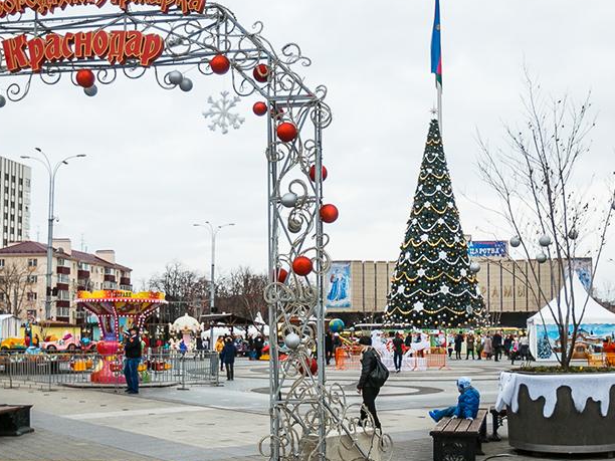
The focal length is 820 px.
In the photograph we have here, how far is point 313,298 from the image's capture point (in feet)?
27.8

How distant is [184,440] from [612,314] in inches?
1263

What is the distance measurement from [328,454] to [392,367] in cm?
2795

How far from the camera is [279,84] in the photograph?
8779 mm

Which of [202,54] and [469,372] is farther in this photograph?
[469,372]

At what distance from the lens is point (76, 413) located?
56.3 ft

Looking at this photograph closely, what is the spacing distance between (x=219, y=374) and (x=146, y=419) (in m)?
14.5

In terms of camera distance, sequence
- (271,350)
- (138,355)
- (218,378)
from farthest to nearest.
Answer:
(218,378)
(138,355)
(271,350)

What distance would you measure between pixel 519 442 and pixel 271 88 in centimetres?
623

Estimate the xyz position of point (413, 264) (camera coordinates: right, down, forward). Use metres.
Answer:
(5.48, 1.82, 42.73)

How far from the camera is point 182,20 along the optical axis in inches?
345

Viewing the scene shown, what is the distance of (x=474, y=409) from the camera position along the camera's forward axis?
12.0 metres

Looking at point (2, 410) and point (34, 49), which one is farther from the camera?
point (2, 410)

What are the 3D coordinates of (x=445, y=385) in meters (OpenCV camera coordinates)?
(4.48, 5.05, 26.45)

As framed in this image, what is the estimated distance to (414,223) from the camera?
141 ft

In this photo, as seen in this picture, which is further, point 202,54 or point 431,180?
point 431,180

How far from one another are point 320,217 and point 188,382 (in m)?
19.5

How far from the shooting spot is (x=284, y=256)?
28.1ft

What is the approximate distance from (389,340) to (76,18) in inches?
1177

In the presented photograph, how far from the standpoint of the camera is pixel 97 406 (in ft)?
61.4

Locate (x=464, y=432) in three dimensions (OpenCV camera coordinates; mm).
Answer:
(2000, 2579, 10338)

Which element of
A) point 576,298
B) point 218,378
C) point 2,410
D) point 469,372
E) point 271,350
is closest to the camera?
point 271,350

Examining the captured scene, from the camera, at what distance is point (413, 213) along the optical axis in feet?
141
